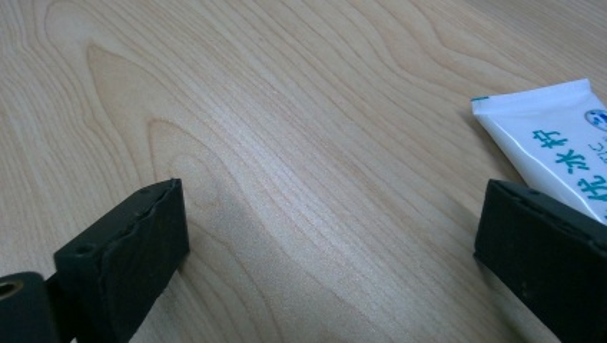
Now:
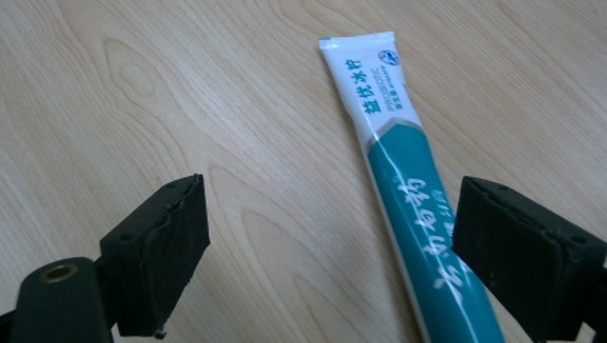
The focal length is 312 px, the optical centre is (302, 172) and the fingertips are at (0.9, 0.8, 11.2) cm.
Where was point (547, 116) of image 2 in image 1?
out of view
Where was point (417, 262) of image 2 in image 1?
out of view
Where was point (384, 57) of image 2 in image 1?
[599, 123]
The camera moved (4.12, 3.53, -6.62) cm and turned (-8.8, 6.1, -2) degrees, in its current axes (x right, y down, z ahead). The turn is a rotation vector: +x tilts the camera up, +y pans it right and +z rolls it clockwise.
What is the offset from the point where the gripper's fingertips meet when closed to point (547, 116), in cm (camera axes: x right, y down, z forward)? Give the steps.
Match in image 1: out of view, so can't triangulate
Estimated depth ≈ 18.9 cm
Right of the camera ≈ 15.1 cm
Down from the camera ≈ -3.4 cm
Offset = (right, down, depth) − fingertips = (15.1, -3.4, 18.9) − (0.9, 0.8, 11.2) = (14.2, -4.2, 7.7) cm
Between the fingers? no
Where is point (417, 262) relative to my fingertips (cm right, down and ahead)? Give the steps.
Match in image 1: out of view, so can't triangulate
Estimated depth ≈ 13.1 cm
Right of the camera = (x − centre x) × depth ÷ focal length = (417 − 302) × 13.1 ÷ 312 = 4.8 cm
Down from the camera = (y − centre y) × depth ÷ focal length = (262 − 172) × 13.1 ÷ 312 = 3.8 cm
Offset = (right, down, depth) − fingertips = (4.8, 3.8, 13.1) − (0.9, 0.8, 11.2) = (3.9, 3.0, 1.9) cm
Between the fingers? no
